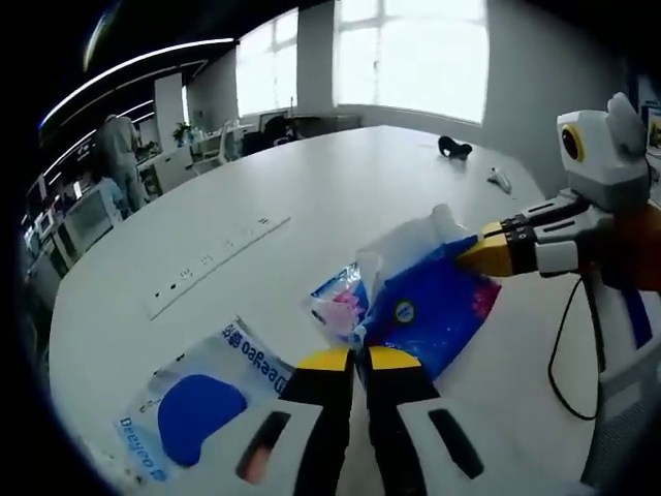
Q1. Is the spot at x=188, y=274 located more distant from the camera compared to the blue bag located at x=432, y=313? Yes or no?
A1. yes

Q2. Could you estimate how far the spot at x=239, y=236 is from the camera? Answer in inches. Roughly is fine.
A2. Maybe 13 inches.

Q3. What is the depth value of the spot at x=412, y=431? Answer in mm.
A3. Approximately 46 millimetres.

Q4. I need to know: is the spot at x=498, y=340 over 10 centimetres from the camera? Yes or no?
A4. yes

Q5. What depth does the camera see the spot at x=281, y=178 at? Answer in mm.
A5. Its depth is about 545 millimetres.

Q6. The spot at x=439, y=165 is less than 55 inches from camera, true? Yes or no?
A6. yes

